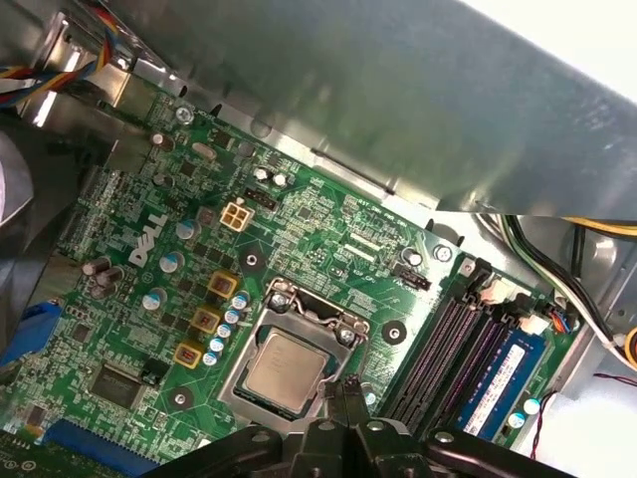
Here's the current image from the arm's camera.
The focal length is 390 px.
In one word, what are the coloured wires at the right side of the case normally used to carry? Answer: Electricity
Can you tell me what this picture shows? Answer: It shows the inside of an open computer case with a green circuit board, a processor in its socket, memory slots and bundles of coloured wires, with a black gripper at the bottom edge.
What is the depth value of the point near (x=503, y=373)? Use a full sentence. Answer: Looking through the camera, the point near (x=503, y=373) is about 6.7 in away.
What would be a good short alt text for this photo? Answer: A black gripper over a green motherboard inside an open metal computer case.
